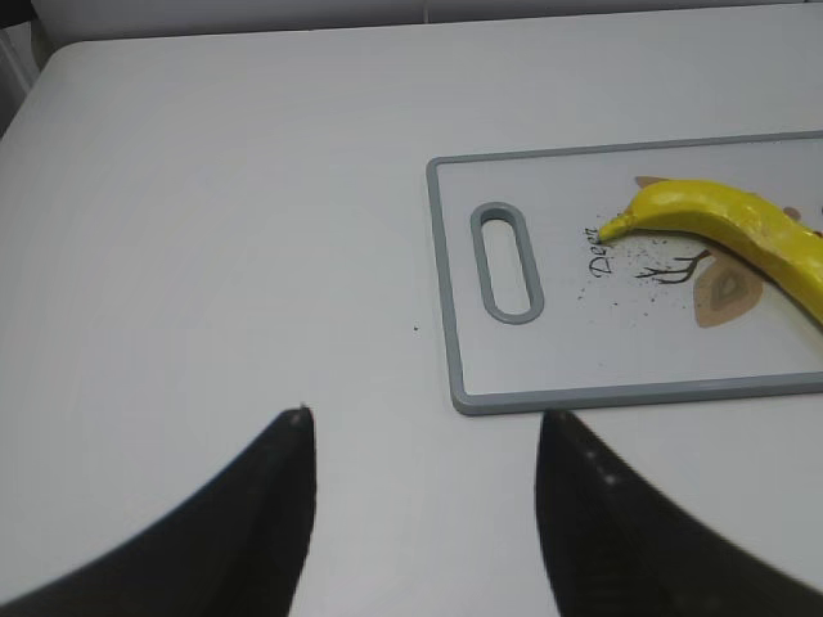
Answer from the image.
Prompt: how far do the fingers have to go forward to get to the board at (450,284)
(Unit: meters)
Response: 0.302m.

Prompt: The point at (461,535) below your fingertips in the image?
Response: Yes.

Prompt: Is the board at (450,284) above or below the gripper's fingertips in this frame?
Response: Above.

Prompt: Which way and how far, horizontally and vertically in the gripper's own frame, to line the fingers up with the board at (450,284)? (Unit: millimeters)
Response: Right: 20mm, down: 74mm.

